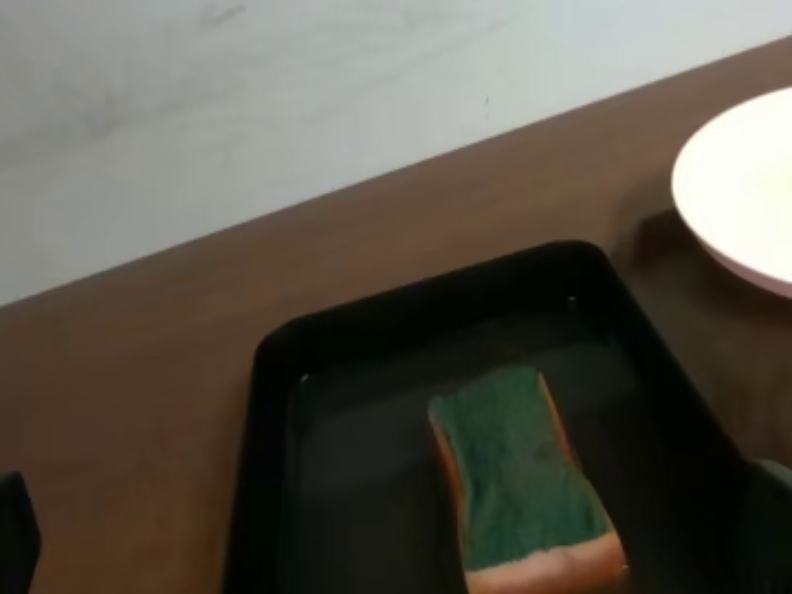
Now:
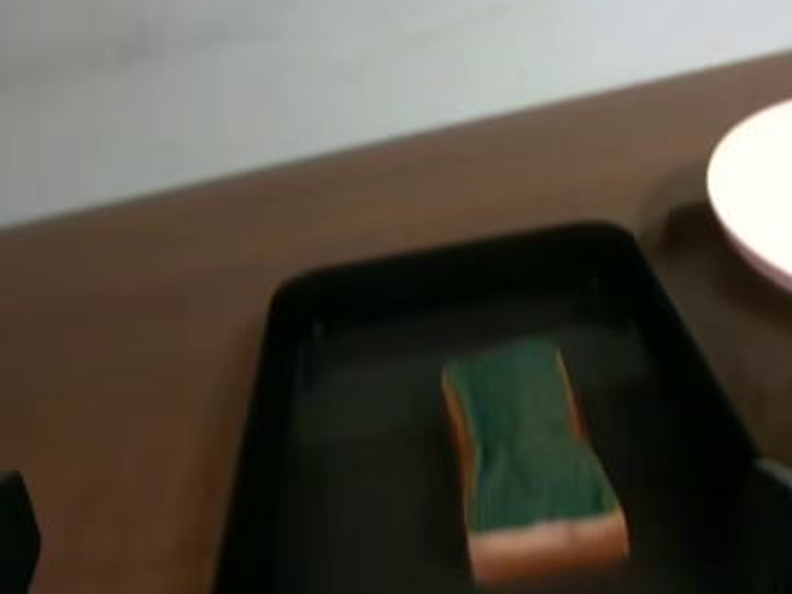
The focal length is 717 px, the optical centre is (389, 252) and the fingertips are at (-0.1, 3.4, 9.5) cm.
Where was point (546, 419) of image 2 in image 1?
[532, 445]
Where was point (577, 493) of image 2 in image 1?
[569, 518]
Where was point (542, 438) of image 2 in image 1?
[529, 465]
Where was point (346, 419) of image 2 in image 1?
[339, 468]
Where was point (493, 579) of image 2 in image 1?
out of view
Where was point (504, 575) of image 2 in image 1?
out of view
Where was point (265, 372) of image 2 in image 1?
[252, 429]
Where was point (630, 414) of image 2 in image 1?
[620, 428]
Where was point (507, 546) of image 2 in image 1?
[504, 580]
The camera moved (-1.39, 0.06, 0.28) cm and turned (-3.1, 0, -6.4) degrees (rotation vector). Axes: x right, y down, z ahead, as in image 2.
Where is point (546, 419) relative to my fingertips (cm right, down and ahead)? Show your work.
Match in image 1: (532, 445)
Lens distortion: small
Without the rotation = (532, 445) rotated by (3.1, 0, 6.4) degrees = (510, 418)
Parallax in x = 510 − 546 = -36 px
Pixels from centre = 510 − 389 = 121 px
Depth = (focal length × move right − pixels from centre × move ahead) / parallax = (717 × (-1.39) − 121 × 0.28) / (-36) = (-996.63 − 33.88) / (-36) = -1030.51 / (-36) = 28.6 cm
Right of the camera = (x − centre x) × depth / focal length = (546 − 389) × 28.6 / 717 = 6.3 cm
Down from the camera = (y − centre y) × depth / focal length = (419 − 252) × 28.6 / 717 = 6.7 cm
Offset = (right, down, depth) − fingertips = (6.3, 6.7, 28.6) − (-0.1, 3.4, 9.5) = (6.4, 3.3, 19.1) cm
If I closed now, would that point be between the fingertips? no
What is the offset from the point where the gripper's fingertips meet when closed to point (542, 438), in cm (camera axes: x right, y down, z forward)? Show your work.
Match in image 1: (529, 465)
Lens distortion: small
Without the rotation = (529, 465) rotated by (3.1, 0, 6.4) degrees = (505, 437)
Parallax in x = 505 − 542 = -37 px
Pixels from centre = 505 − 389 = 116 px
Depth = (focal length × move right − pixels from centre × move ahead) / parallax = (717 × (-1.39) − 116 × 0.28) / (-37) = (-996.63 − 32.48) / (-37) = -1029.11 / (-37) = 27.8 cm
Right of the camera = (x − centre x) × depth / focal length = (542 − 389) × 27.8 / 717 = 5.9 cm
Down from the camera = (y − centre y) × depth / focal length = (438 − 252) × 27.8 / 717 = 7.2 cm
Offset = (right, down, depth) − fingertips = (5.9, 7.2, 27.8) − (-0.1, 3.4, 9.5) = (6.0, 3.8, 18.3) cm
If I closed now, would that point be between the fingertips? no
